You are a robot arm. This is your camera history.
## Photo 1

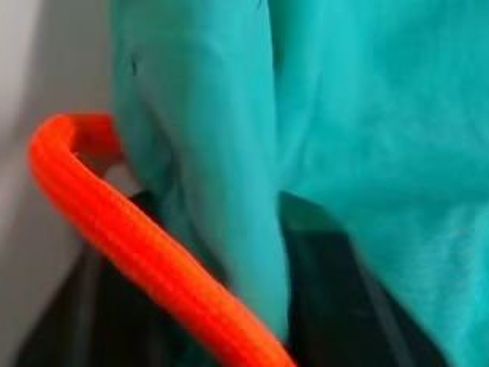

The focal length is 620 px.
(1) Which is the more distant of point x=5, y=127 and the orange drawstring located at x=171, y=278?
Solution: point x=5, y=127
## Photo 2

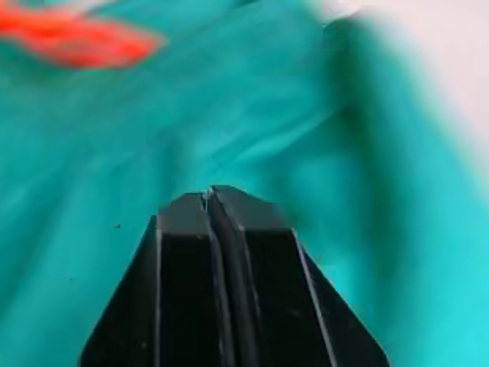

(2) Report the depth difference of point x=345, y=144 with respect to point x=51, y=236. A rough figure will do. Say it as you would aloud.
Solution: forty-three millimetres
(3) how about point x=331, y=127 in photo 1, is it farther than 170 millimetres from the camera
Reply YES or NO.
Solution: NO
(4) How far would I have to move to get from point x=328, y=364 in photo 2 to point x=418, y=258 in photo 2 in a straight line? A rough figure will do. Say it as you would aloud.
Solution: one hundred one millimetres
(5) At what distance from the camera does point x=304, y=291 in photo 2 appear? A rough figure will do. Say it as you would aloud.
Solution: seventy-two millimetres
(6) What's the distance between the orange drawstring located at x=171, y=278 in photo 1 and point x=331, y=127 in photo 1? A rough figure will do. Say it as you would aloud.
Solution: forty-nine millimetres
